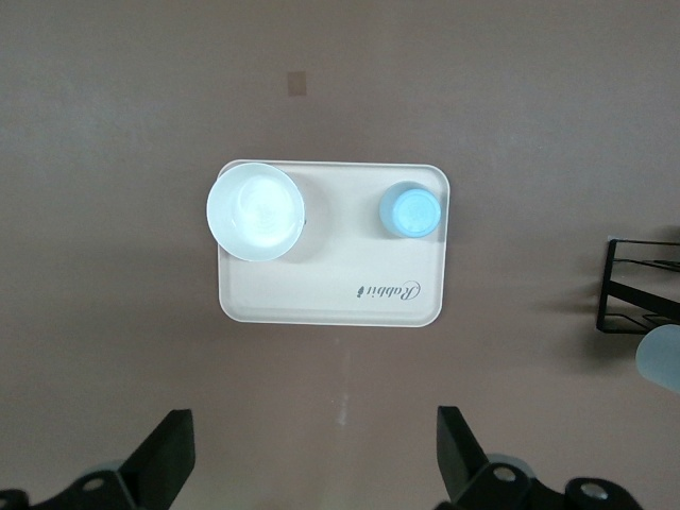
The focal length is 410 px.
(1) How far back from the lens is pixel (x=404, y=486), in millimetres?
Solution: 620 mm
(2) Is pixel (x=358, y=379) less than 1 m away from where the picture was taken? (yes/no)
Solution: yes
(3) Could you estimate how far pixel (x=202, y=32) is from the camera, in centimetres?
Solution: 51.4 cm
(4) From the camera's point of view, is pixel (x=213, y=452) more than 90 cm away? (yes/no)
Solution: no
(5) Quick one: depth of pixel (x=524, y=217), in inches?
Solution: 21.7 in
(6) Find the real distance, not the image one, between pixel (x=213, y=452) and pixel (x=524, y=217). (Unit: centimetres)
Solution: 56.2 cm
